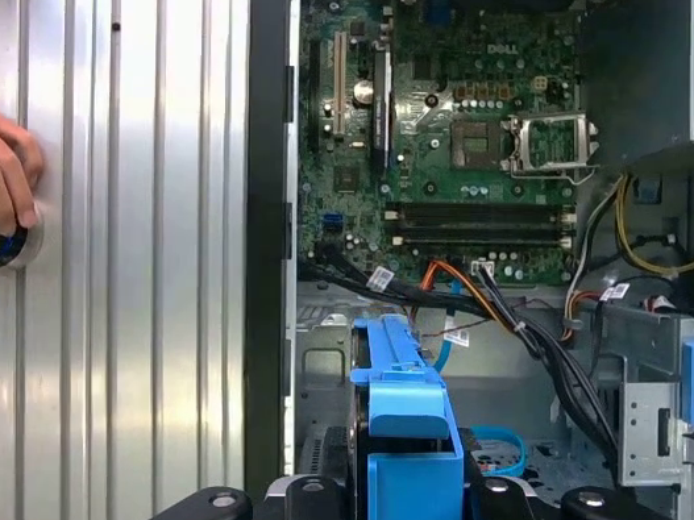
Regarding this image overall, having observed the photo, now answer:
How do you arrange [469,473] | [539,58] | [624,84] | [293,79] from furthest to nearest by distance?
[539,58]
[624,84]
[293,79]
[469,473]

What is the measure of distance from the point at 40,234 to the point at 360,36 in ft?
1.08

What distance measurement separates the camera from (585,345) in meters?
0.41

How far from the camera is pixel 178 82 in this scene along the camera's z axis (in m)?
0.47

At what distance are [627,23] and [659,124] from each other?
0.09 meters

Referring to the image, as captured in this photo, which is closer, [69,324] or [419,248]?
[419,248]

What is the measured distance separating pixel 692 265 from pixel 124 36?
20.14 inches

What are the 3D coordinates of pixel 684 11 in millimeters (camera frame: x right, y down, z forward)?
(206, -152, 306)

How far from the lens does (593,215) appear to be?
438mm

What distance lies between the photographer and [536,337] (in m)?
0.39

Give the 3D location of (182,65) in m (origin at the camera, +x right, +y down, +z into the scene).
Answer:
(-0.147, -0.174, 0.466)

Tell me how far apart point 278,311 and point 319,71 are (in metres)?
0.24

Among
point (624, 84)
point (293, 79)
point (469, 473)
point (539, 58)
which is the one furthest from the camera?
point (539, 58)

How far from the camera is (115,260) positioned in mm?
469

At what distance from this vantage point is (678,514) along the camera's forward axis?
305mm

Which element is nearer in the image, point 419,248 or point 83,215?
point 419,248

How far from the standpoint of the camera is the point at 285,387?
297 millimetres

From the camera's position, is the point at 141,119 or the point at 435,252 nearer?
the point at 435,252

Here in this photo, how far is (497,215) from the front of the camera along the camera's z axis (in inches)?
17.25

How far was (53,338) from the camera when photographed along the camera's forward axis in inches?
18.42

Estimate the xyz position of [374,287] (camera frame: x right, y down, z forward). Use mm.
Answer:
(21, 20, 383)

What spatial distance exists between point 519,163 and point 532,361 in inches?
6.97

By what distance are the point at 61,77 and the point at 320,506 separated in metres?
0.49
